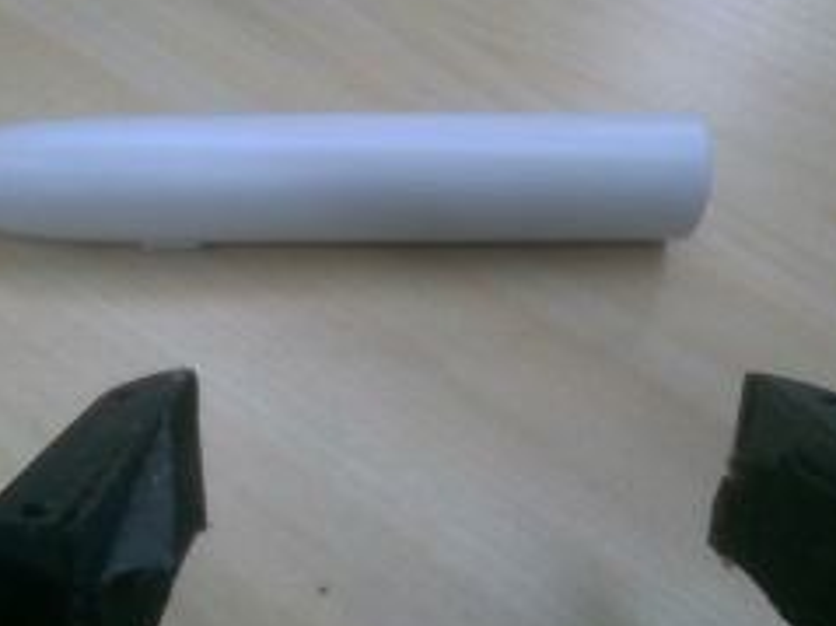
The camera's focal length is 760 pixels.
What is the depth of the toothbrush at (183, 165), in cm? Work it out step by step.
True span ≈ 2.5 cm
Opposite edges: (183, 117), (183, 243)
Span in pixels = 243 - 117 = 126 px
Depth = focal length × true span / span in pixels = 760 × 2.5 / 126 = 15.1 cm
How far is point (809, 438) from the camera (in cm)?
8.1
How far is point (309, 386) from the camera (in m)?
0.14
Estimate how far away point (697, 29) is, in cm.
20.3
